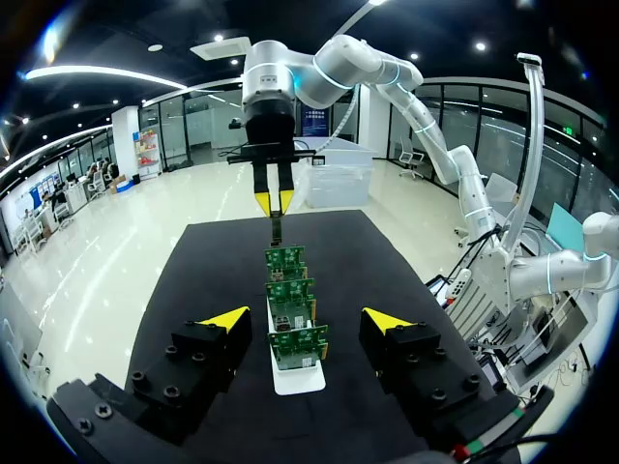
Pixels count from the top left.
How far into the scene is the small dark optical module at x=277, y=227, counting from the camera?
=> About 11.8in.
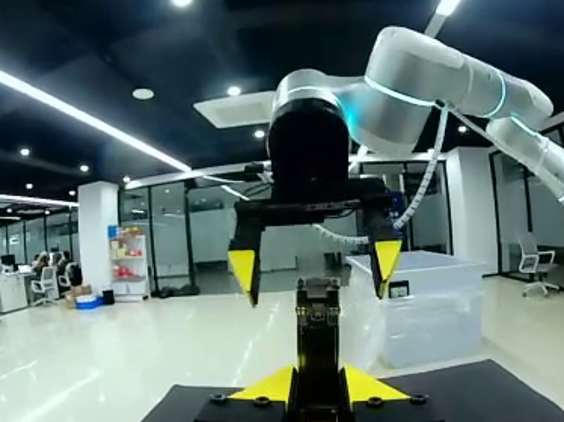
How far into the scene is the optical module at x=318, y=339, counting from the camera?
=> About 4.1in.
